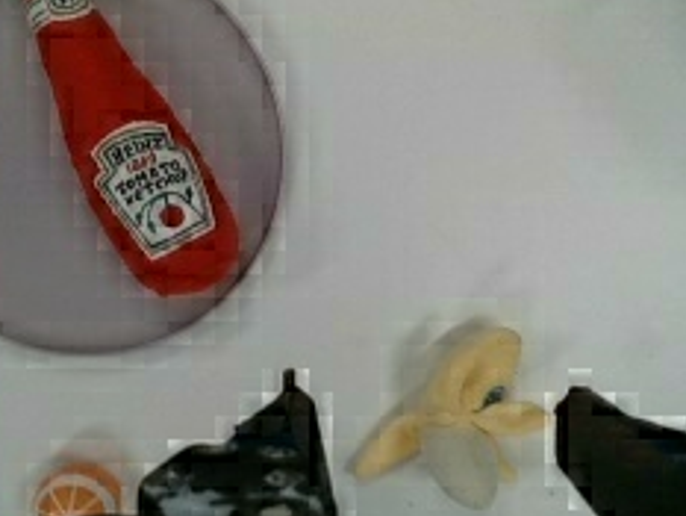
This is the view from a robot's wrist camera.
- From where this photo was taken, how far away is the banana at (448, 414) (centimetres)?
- The camera sees the banana at (448, 414) at a depth of 57.1 cm.
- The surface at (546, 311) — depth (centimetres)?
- Measured from the camera, the surface at (546, 311) is 58.5 cm away.
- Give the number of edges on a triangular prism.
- Nine
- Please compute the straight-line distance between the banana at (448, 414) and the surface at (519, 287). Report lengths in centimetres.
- The actual distance between the banana at (448, 414) and the surface at (519, 287) is close to 9.1 cm.
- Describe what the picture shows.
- A black gripper reaches towards a pale yellow object that looks like a peeled toy banana on a white surface, with a toy ketchup bottle on a round plate and an orange citrus-like item nearby.
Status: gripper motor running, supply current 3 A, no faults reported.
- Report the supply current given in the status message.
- 3 A
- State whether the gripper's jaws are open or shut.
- The gripper's jaws are open, with a gap between them.
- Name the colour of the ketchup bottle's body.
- Red
